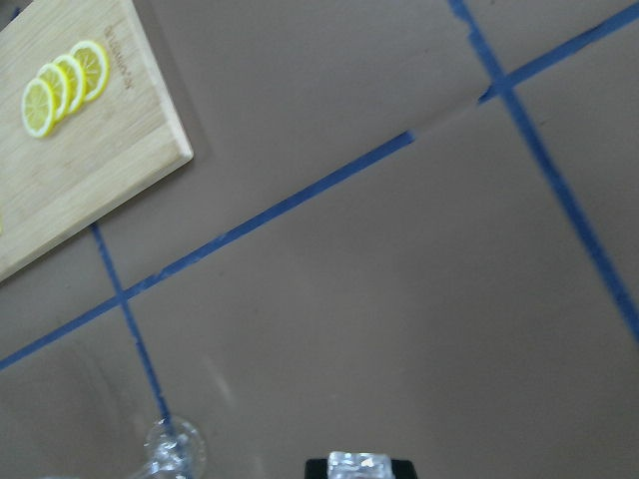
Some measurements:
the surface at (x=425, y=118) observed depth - 35.0 cm
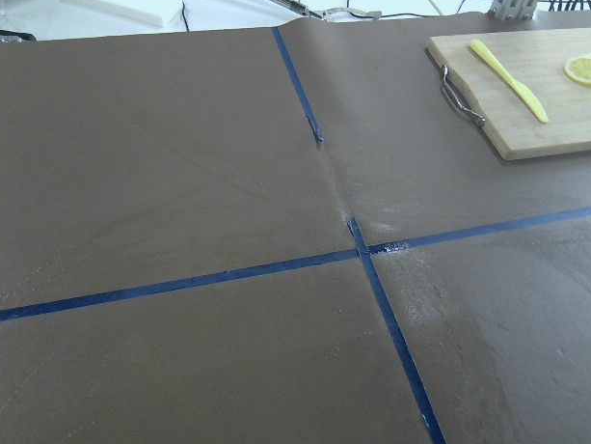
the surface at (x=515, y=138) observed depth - 53.4 cm
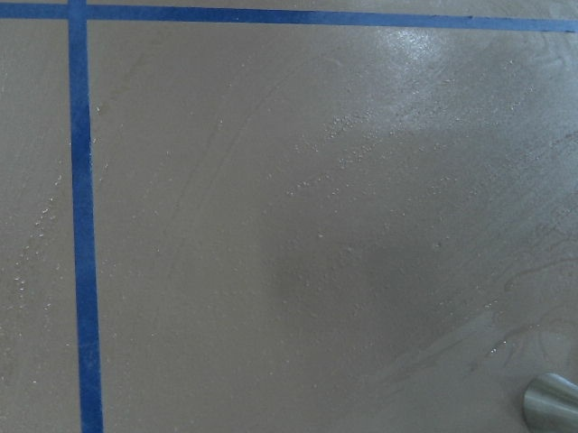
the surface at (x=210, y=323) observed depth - 23.2 cm
